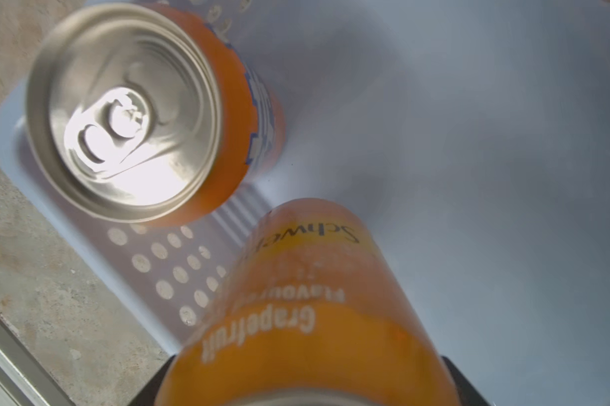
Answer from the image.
Q1. Looking at the orange grapefruit can at x=156, y=121, how wide is it?
A1. 6.2 centimetres.

